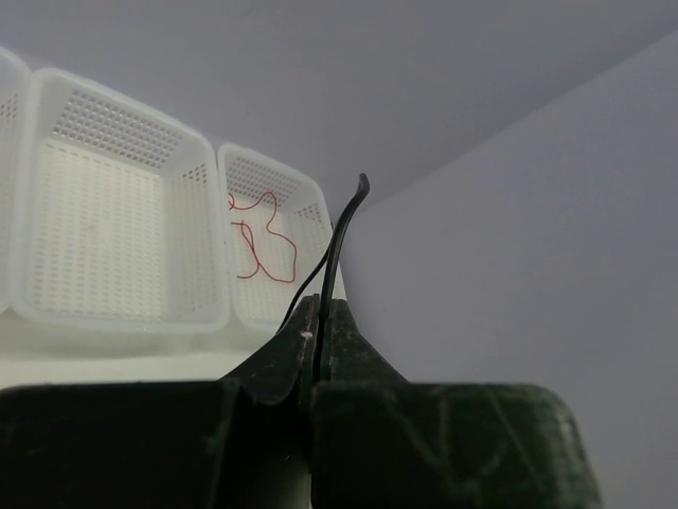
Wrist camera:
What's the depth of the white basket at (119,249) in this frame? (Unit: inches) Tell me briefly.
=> Relative to the camera, the white basket at (119,249) sits at a depth of 23.9 inches.
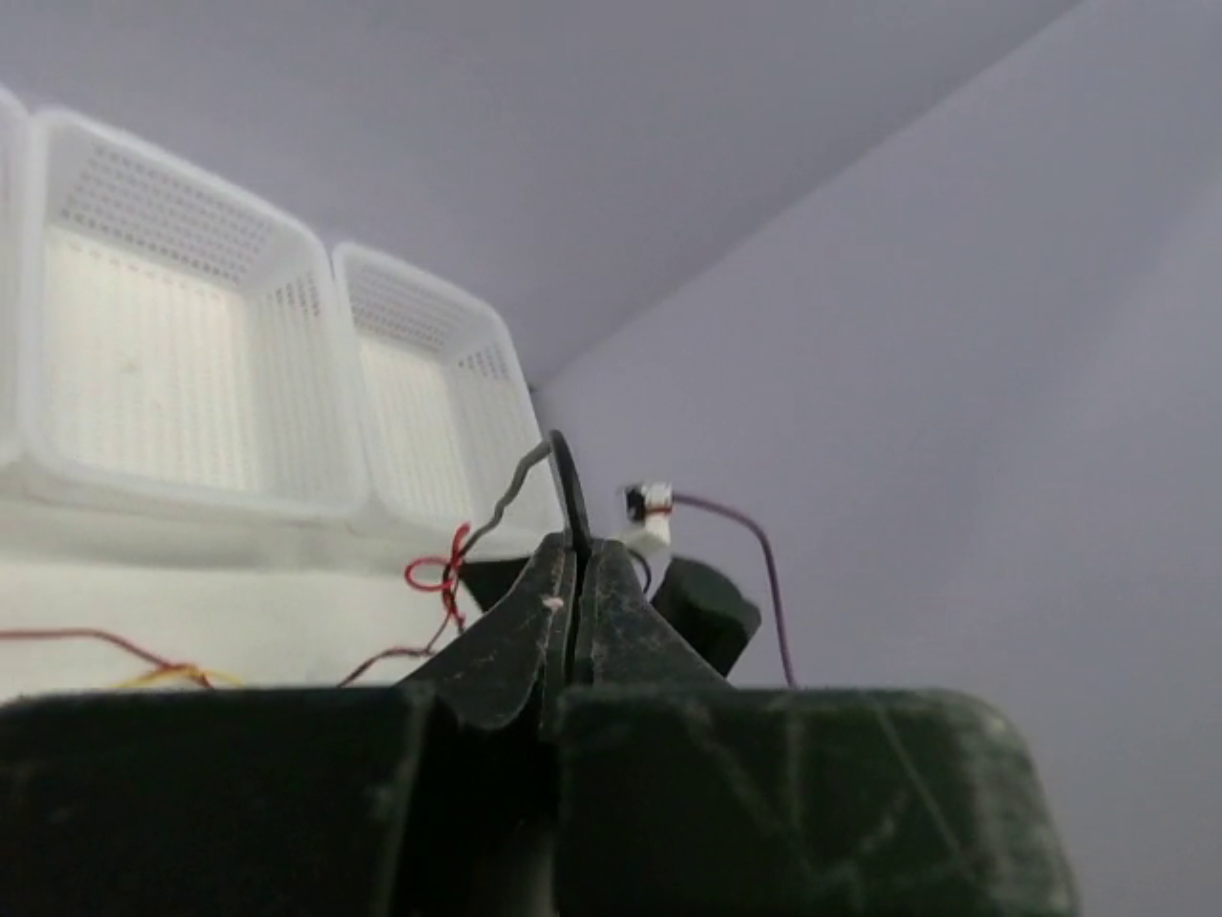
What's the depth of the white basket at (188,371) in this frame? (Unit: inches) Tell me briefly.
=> Relative to the camera, the white basket at (188,371) sits at a depth of 27.4 inches.
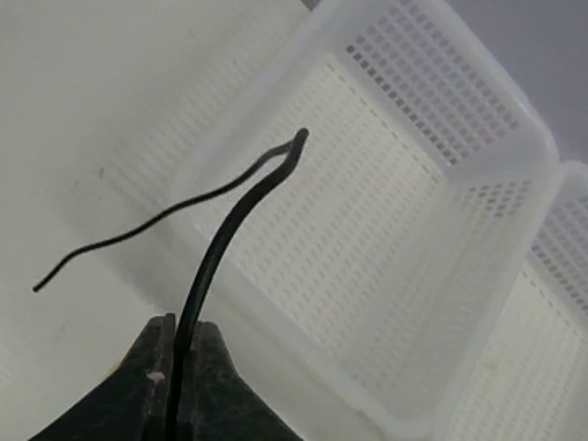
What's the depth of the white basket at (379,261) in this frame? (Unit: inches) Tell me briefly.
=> Relative to the camera, the white basket at (379,261) sits at a depth of 23.3 inches.
